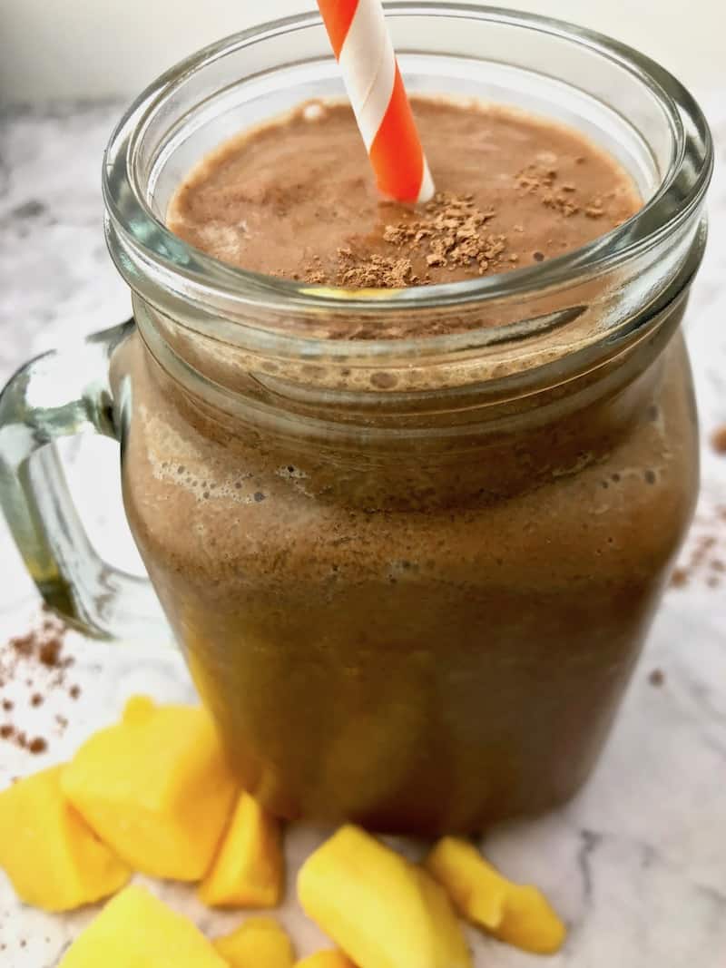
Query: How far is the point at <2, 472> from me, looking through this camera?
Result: around 11.1 inches
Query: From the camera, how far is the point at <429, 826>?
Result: around 11.5 inches
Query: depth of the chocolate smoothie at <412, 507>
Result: around 9.0 inches
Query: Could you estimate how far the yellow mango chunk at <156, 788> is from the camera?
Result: around 11.2 inches
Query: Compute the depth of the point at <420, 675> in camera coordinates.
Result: around 9.7 inches
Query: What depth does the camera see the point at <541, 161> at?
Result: around 10.0 inches
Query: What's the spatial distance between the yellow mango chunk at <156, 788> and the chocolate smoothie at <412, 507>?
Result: around 3.4 inches
